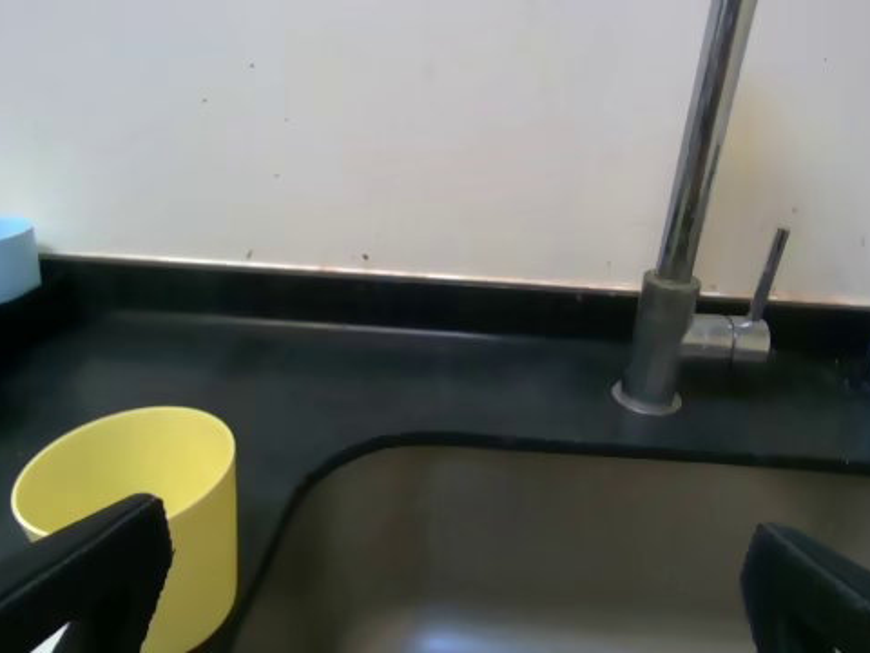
Question: If a wiper moved leftward across the whole photo, which would it pass later, the faucet at column 695, row 202 or the yellow cup at column 202, row 545?
Answer: the yellow cup

Question: When a scanner sweeps this picture from top to bottom, does it reach the yellow cup at column 202, row 545 later than the faucet at column 695, row 202?
Answer: yes

Question: Someone sees this photo directly on a screen. Which half, right or left, should they look at to find the faucet at column 695, row 202?
Answer: right

